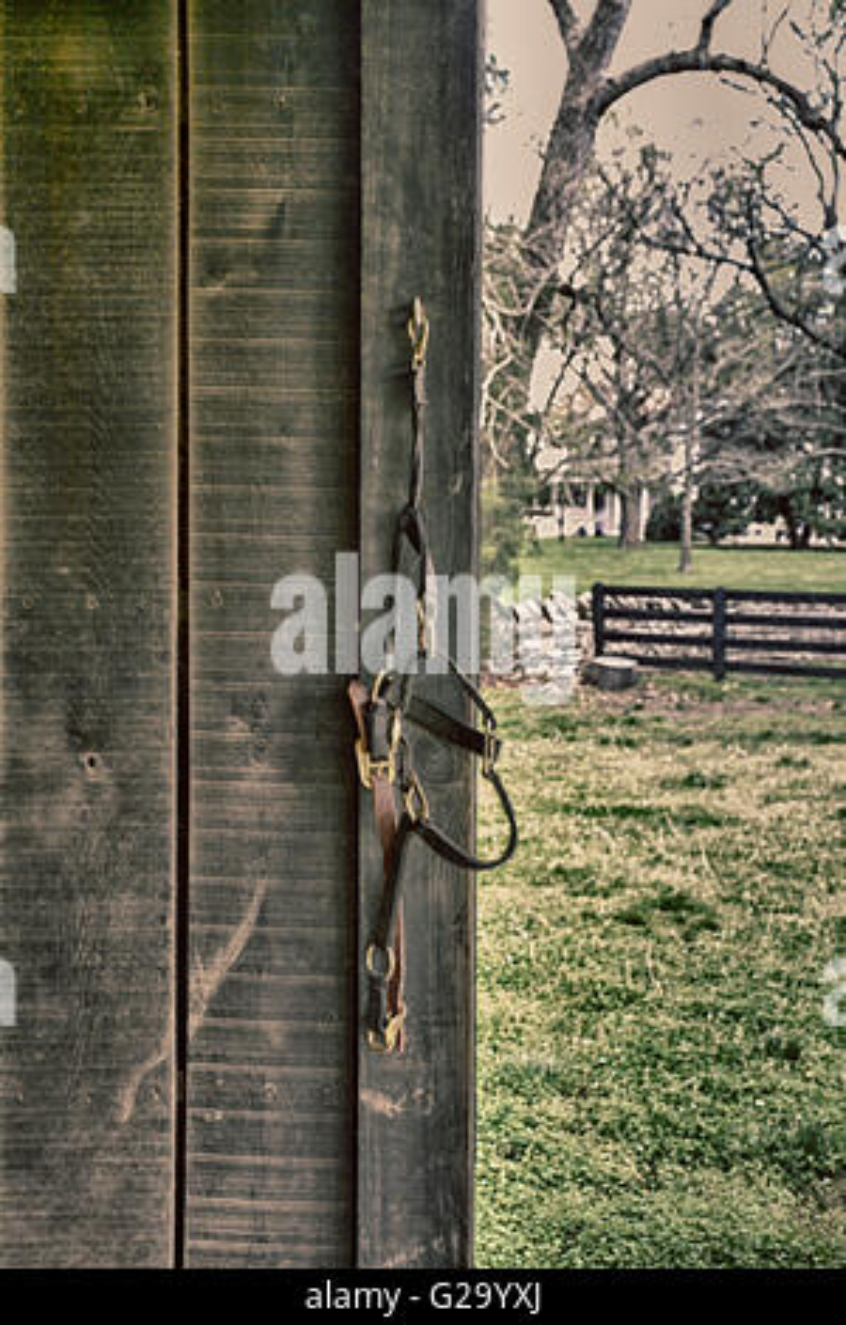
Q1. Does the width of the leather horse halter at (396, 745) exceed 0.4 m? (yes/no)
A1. No

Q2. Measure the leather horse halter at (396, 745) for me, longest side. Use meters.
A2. 0.90

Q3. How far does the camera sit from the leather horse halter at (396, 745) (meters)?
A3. 2.58

